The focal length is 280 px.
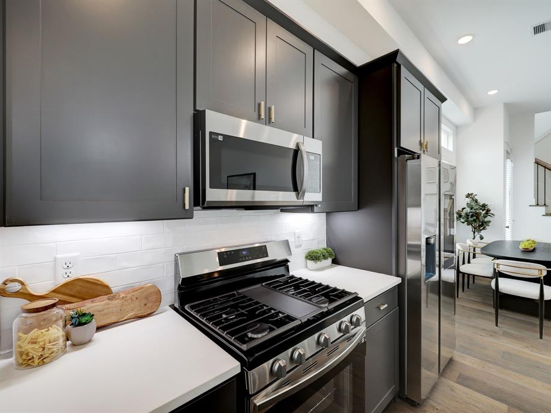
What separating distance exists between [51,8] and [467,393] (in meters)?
3.08

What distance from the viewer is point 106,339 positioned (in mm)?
1110

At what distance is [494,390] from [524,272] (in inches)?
53.9

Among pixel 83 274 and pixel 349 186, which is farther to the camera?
pixel 349 186

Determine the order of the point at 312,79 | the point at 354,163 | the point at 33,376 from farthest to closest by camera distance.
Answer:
the point at 354,163 > the point at 312,79 > the point at 33,376

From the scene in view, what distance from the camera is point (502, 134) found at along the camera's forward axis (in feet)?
15.1

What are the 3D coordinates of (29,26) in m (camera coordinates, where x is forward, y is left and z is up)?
(0.84, 0.71, 0.52)

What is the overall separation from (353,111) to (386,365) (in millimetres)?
1786

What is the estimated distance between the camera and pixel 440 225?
2.06 metres

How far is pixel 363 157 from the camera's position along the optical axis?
6.80ft

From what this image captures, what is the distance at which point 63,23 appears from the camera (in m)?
0.90

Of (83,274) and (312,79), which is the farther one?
(312,79)

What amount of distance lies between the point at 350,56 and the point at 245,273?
2059mm

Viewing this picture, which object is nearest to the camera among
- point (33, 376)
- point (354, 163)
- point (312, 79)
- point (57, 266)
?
point (33, 376)

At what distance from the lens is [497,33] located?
2731 millimetres

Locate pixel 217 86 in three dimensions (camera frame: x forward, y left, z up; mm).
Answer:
(1263, 259, 540)

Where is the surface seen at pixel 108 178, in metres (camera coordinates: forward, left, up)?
(0.98, 0.57, 0.09)

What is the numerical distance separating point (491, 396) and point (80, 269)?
8.93 feet

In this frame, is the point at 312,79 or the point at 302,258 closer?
the point at 312,79

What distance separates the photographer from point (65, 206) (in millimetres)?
898

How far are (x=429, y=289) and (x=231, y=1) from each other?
2.14 m

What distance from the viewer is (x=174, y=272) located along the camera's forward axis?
1.45 m

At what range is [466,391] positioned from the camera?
6.53ft
